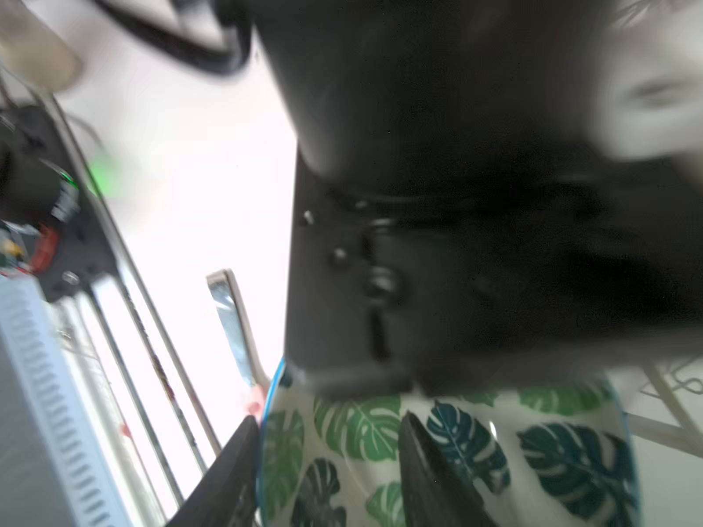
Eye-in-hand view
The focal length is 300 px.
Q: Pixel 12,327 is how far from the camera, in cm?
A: 27 centimetres, roughly.
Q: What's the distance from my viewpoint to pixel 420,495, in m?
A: It's roughly 0.08 metres from the lens.
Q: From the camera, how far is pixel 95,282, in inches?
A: Estimated at 11 inches.
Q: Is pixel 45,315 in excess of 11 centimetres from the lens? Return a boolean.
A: true
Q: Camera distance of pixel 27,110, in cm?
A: Around 30 centimetres.
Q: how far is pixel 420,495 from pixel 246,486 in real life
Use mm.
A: 45 millimetres or so.
